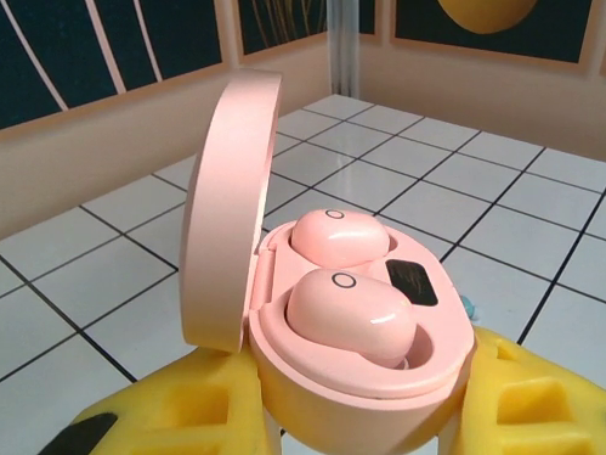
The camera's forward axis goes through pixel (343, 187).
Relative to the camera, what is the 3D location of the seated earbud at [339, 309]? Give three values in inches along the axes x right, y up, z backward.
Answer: (0.0, -0.7, -2.9)
